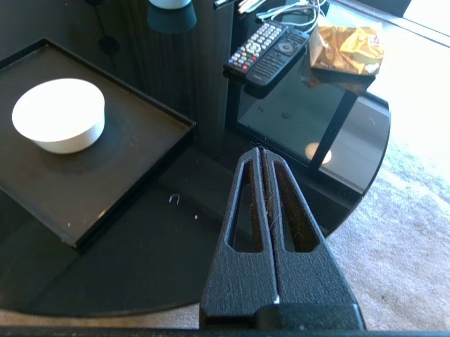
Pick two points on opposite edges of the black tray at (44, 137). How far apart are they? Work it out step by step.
Real size ≈ 25.1 cm
Endpoints: (2, 190), (99, 69)
Size in the image = √((99 - 2)² + (190 - 69)²) = 155 px
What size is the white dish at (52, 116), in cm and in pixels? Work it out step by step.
Real size ≈ 12.1 cm
Endpoints: (12, 116), (104, 116)
Size in the image = 104 - 12 = 92 px
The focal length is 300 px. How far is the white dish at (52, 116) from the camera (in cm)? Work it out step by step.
Distance = focal length · real size / size in the image = 300 · 12.1 / 92 = 39.5 cm
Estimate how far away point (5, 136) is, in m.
0.447
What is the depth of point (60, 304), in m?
0.338
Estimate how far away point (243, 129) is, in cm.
50.0
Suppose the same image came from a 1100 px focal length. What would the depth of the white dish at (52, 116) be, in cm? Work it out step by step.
Distance = focal length · real size / size in the image = 1100 · 12.1 / 92 = 144.7 cm
